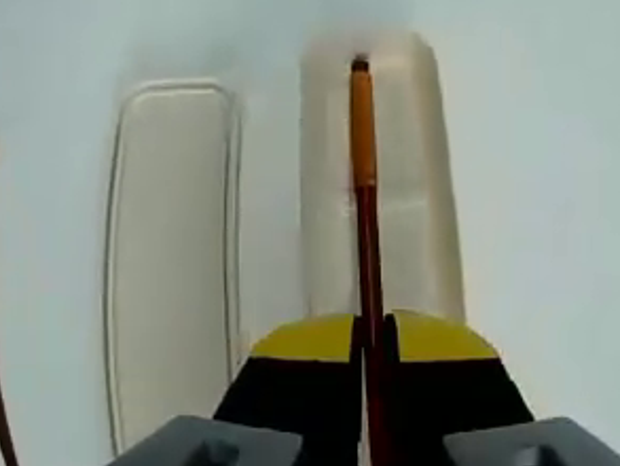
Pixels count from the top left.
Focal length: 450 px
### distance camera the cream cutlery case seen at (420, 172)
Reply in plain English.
Roughly 16.6 centimeters.

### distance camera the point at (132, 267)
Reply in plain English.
Roughly 16.9 centimeters.

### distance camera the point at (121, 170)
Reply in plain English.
Roughly 17.7 centimeters.

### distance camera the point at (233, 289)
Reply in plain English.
Roughly 16.7 centimeters.

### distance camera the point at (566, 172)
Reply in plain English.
Roughly 16.9 centimeters.

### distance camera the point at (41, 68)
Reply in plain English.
Roughly 18.8 centimeters.

